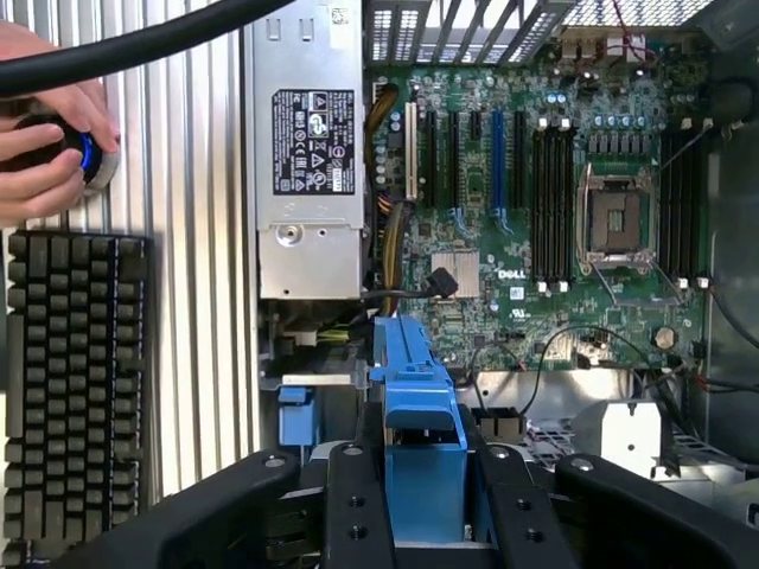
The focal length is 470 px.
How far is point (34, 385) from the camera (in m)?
0.43
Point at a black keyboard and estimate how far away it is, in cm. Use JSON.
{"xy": [72, 378], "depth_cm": 42.7}
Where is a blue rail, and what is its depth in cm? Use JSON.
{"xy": [419, 415], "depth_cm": 11.4}
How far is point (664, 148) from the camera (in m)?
0.44
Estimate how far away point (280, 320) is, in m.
0.33
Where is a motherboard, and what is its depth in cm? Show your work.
Pixel: (547, 190)
Edges: (536, 61), (546, 368)
Span in the image = sqrt((546 - 536)^2 + (368 - 61)^2) = 307 px
True span: about 29.3 cm
Distance from the camera = focal length * true span / span in the image = 470 * 29.3 / 307 = 44.9 cm
